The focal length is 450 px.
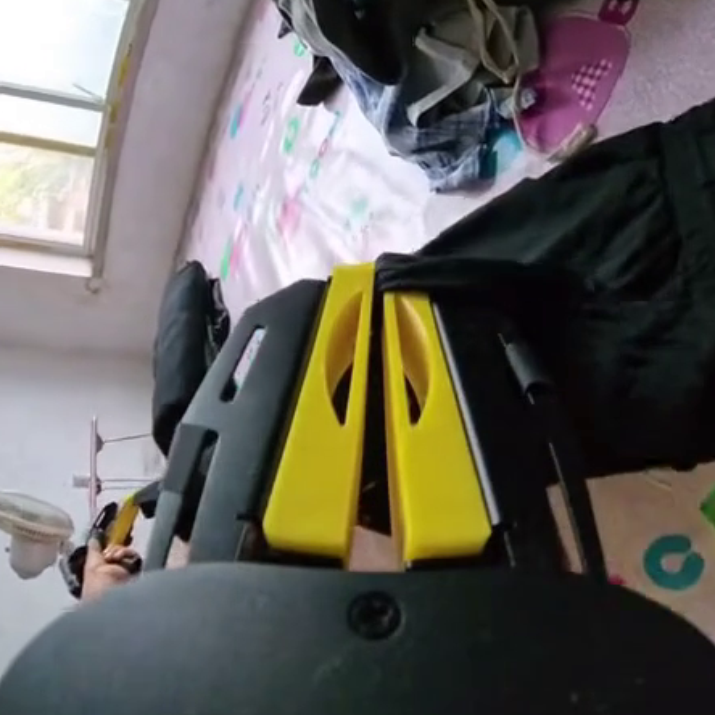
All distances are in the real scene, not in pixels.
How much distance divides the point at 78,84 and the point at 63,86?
6.5 centimetres

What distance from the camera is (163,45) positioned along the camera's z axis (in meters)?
1.296

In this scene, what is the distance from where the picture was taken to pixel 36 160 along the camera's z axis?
5.083ft

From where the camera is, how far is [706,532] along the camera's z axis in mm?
216

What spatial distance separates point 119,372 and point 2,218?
97.8cm

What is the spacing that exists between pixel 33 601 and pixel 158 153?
73.56 inches

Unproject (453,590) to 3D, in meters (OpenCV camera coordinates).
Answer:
(0.012, 0.030, 0.053)

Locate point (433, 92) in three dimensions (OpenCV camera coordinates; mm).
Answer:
(76, -255, 383)

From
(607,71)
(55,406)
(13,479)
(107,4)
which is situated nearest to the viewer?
(607,71)

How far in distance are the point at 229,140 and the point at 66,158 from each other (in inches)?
36.37

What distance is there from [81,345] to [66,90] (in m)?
1.270

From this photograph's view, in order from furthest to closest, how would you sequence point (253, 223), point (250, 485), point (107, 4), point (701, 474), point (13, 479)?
point (13, 479) > point (107, 4) > point (253, 223) > point (701, 474) > point (250, 485)

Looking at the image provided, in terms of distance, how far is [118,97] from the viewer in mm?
1384

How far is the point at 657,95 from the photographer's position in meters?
0.234

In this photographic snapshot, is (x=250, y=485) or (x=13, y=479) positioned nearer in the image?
(x=250, y=485)

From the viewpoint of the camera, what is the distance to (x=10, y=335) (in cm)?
190.6

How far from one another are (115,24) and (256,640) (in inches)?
78.49

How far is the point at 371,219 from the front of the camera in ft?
1.832

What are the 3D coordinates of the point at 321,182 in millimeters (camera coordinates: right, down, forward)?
(-61, -283, 695)

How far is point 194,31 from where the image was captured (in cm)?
129.4

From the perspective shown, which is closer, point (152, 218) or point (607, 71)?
point (607, 71)

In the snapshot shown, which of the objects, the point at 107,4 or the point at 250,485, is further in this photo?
the point at 107,4

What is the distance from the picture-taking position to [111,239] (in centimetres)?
179.8
